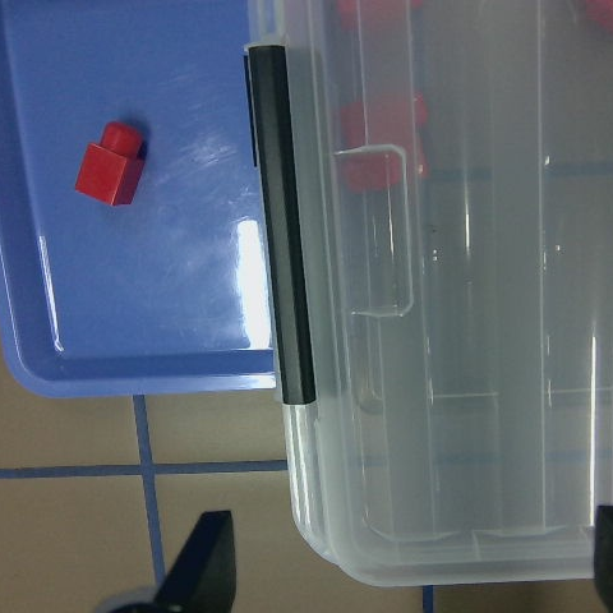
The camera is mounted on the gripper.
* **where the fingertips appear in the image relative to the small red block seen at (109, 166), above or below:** below
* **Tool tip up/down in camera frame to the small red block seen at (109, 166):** up
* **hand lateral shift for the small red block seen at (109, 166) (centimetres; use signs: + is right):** -20.1
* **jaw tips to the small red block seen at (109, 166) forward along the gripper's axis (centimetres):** 29.0
